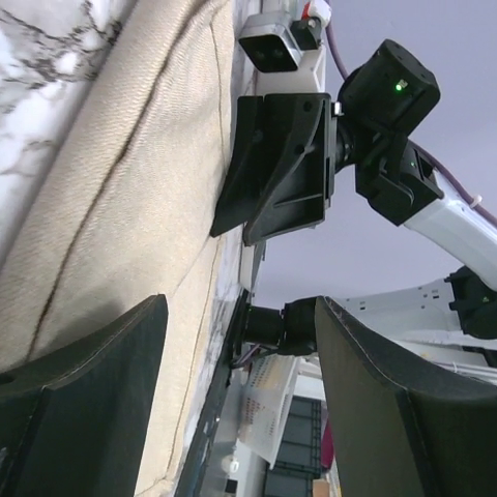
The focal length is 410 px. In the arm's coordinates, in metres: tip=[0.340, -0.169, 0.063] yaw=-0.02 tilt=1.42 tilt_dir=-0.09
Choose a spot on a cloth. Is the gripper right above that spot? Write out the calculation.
Cloth: pixel (113, 235)
Where the gripper would land: (119, 289)
Gap right in the image: about 0.007 m
Gap up in the image: about 0.024 m
Image right, in the arm's axes = (cos(yaw), sin(yaw)) = (cos(-0.02), sin(-0.02)) = (1.000, -0.020)
Image up, in the arm's axes = (-sin(yaw), cos(yaw)) = (0.020, 1.000)
Move = gap right * image right + gap up * image up = 0.007 * (1.000, -0.020) + 0.024 * (0.020, 1.000) = (0.007, 0.024) m
Target = tip + move = (0.340, -0.169) + (0.007, 0.024) = (0.347, -0.145) m
Distance to move = sqrt(0.007^2 + 0.024^2) = 0.025 m
Lined up (within 0.02 m)? 0.025 >= 0.02, so no
